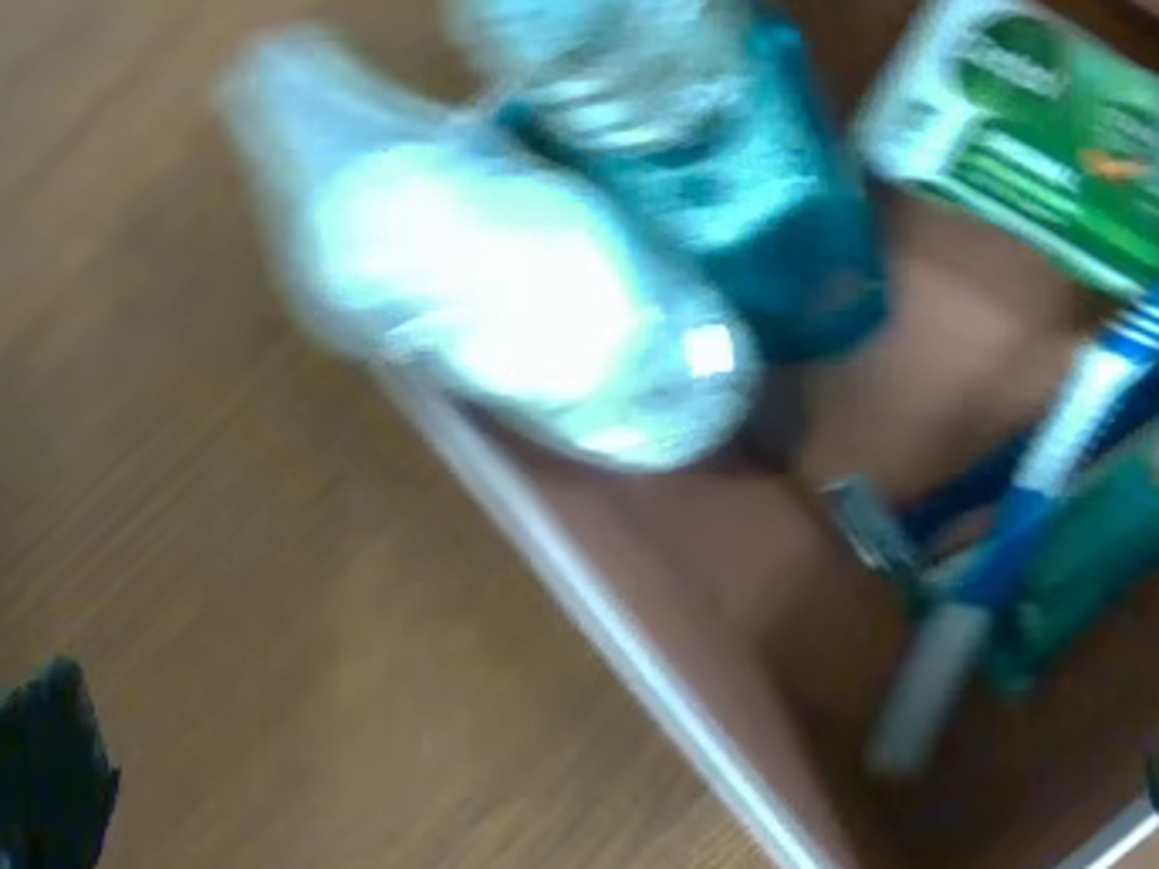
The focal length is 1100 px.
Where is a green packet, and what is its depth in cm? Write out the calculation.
Pixel: (1012, 120)
Endpoints: (997, 225), (1092, 39)
Size in pixels = sqrt((1092 - 997)**2 + (225 - 39)**2) = 209 px
Physical size ~ 5.1 cm
Depth = focal length * physical size / size in pixels = 1100 * 5.1 / 209 = 26.8 cm
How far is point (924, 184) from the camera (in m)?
0.281
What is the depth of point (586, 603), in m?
0.224
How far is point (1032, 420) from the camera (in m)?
0.285
